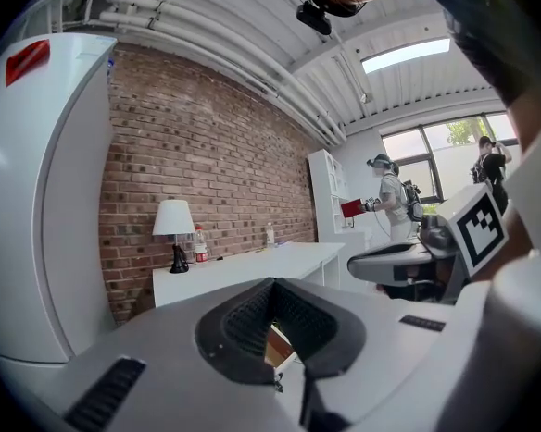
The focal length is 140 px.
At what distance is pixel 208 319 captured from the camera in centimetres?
5.2

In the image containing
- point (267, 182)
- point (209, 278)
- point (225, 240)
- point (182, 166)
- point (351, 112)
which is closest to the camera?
point (209, 278)

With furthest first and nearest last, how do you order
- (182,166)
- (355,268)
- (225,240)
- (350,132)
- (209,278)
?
1. (350,132)
2. (225,240)
3. (182,166)
4. (209,278)
5. (355,268)

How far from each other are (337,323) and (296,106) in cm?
229.6

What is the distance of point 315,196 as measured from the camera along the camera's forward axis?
1847 millimetres

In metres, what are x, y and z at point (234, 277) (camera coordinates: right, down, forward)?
(-0.149, 0.260, 0.555)

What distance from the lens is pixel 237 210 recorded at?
1.06m

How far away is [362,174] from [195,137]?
277.7cm

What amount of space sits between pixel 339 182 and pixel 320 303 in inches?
92.68

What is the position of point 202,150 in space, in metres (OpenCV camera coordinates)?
(-0.491, -0.472, 0.884)

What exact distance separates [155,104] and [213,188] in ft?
2.48

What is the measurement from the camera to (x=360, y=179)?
2364 millimetres

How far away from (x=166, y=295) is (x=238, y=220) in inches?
29.57

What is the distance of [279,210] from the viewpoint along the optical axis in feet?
4.66

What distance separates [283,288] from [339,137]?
319.8cm

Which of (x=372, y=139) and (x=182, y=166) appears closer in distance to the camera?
(x=182, y=166)

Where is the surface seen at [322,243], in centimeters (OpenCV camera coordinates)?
(45.7, 24.5, 117.2)

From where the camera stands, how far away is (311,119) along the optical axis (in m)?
1.96

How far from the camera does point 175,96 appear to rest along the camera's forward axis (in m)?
0.71

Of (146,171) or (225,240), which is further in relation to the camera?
(225,240)

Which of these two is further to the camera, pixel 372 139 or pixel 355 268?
pixel 372 139

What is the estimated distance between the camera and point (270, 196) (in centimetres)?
135.1

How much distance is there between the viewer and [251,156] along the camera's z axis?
1.21m
